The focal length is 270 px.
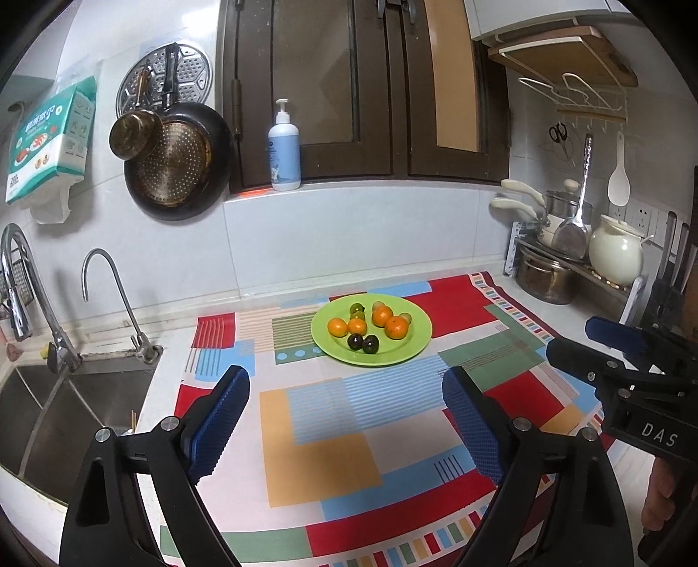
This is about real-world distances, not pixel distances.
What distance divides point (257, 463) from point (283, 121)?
549 mm

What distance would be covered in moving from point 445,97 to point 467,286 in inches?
19.43

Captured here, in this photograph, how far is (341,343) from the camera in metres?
0.453

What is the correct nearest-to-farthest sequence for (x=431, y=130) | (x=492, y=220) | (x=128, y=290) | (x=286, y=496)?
(x=286, y=496) < (x=128, y=290) < (x=431, y=130) < (x=492, y=220)

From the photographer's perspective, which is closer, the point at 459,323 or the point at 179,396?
the point at 179,396

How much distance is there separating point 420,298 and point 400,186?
0.820ft

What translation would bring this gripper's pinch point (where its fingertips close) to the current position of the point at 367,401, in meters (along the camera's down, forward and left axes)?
(0.112, 0.221, -0.030)

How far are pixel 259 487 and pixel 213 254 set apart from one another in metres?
0.425

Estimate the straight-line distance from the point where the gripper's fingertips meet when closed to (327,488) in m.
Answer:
0.206

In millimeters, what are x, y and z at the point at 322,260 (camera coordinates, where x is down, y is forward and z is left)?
(-75, 556, 50)

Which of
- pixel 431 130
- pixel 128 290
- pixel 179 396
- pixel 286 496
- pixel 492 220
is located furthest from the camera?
pixel 492 220

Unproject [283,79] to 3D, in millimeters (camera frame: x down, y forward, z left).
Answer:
(-458, 419, 133)

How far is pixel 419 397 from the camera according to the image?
350mm

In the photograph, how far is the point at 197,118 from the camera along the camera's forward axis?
12.71 inches

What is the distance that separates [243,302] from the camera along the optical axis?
21.01 inches

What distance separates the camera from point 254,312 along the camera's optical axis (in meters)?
0.531

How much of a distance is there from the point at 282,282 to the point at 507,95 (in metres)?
0.830

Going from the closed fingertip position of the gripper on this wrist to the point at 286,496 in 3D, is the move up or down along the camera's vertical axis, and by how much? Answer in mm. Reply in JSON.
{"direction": "down", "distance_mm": 183}

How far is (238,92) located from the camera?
0.390m

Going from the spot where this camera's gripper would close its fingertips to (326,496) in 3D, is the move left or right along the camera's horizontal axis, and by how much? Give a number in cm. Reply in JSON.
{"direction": "left", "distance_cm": 2.1}

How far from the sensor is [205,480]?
229mm

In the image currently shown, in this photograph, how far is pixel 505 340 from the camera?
442 mm

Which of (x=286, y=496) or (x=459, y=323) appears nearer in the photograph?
(x=286, y=496)

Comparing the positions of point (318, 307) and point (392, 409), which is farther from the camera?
point (318, 307)

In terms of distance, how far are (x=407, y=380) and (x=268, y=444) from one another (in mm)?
218

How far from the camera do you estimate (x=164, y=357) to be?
42.6cm

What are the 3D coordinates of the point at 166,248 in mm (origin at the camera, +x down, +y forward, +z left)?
(-95, 448, 362)
